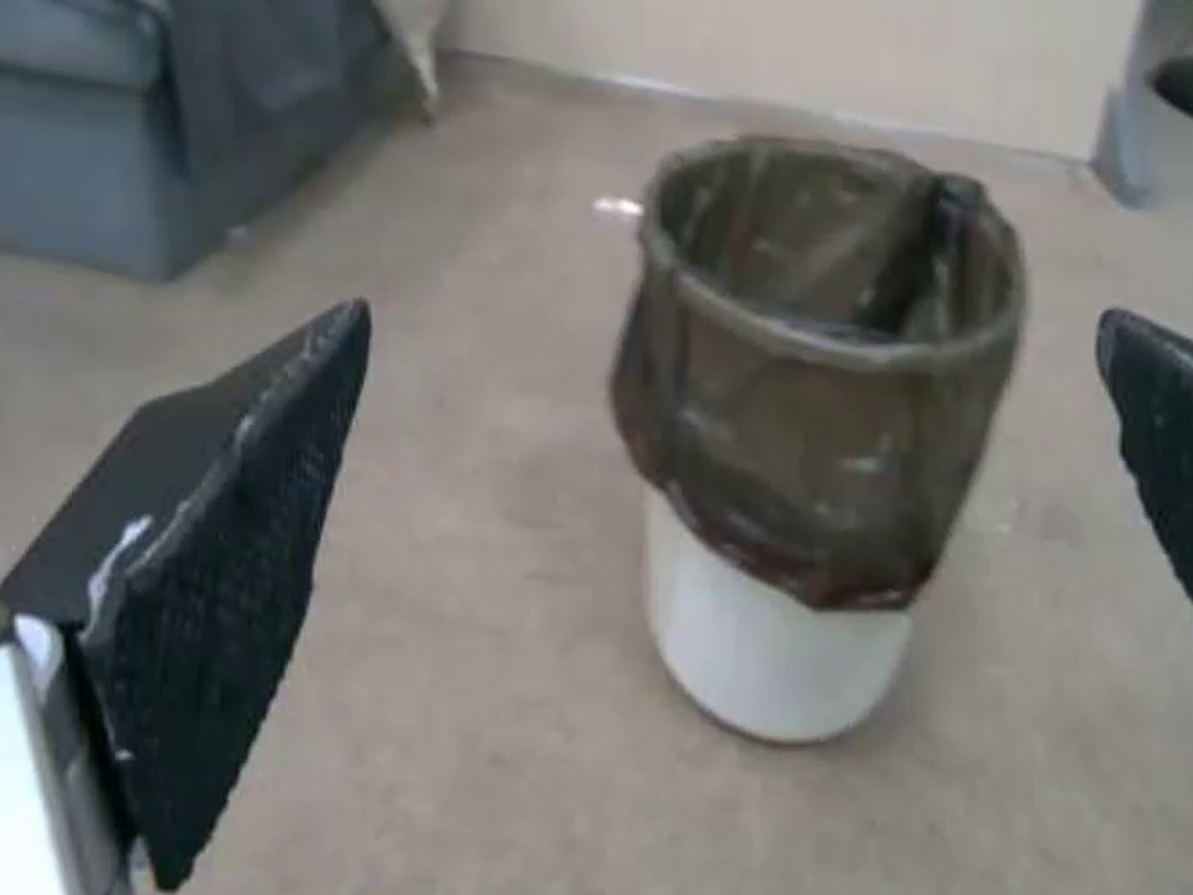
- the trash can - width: 227 mm.
